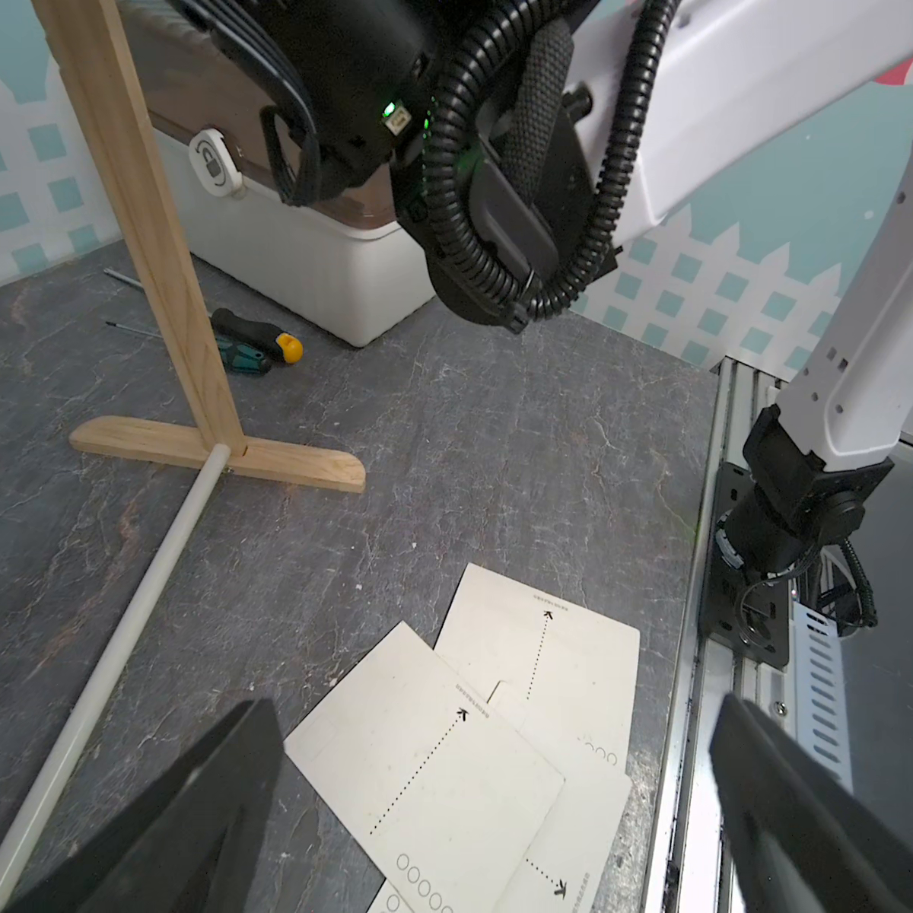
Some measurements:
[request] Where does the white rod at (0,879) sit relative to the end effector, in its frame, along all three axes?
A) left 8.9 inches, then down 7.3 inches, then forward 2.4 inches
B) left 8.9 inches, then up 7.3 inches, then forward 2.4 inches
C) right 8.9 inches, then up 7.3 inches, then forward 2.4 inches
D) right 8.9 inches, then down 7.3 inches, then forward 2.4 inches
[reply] A
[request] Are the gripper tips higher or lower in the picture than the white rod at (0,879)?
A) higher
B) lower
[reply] A
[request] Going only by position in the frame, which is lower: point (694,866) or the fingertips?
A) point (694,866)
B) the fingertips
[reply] A
